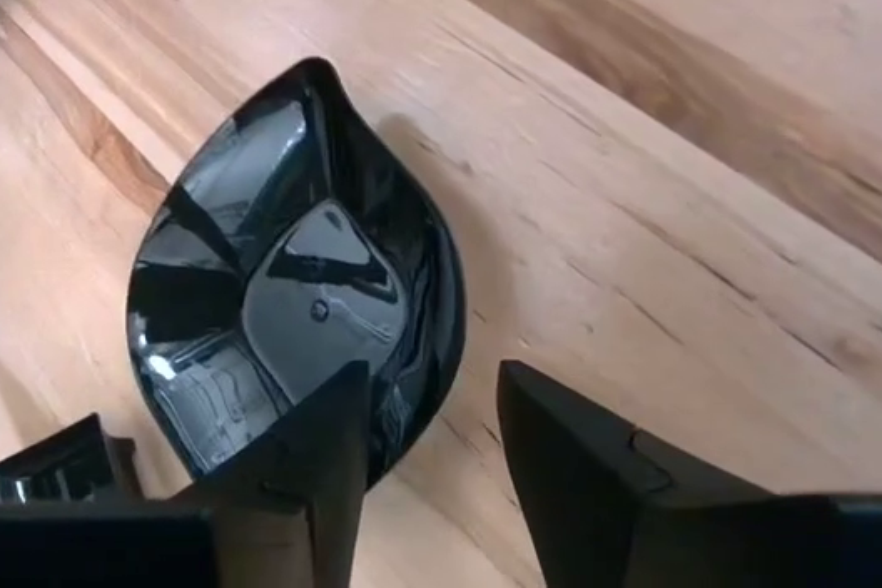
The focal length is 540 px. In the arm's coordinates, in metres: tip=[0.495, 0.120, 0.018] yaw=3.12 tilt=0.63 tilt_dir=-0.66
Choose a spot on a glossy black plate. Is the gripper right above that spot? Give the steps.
Glossy black plate: at (296, 278)
Going straight down, the gripper lands at: (439, 379)
Error right in the image ≈ -0.031 m
Error up in the image ≈ 0.020 m
Image right, in the arm's axes = (cos(yaw), sin(yaw)) = (cos(3.12), sin(3.12)) = (-1.000, 0.022)
Image up, in the arm's axes = (-sin(yaw), cos(yaw)) = (-0.022, -1.000)
Move = error right × image right + error up × image up = -0.031 × (-1.000, 0.022) + 0.020 × (-0.022, -1.000) = (0.031, -0.021) m
New position = tip + move = (0.495, 0.120) + (0.031, -0.021) = (0.526, 0.099) m
Distance to move = √(0.031² + (-0.021)²) = 0.037 m
Lined up (within 0.02 m)? 0.037 ≥ 0.02, so no
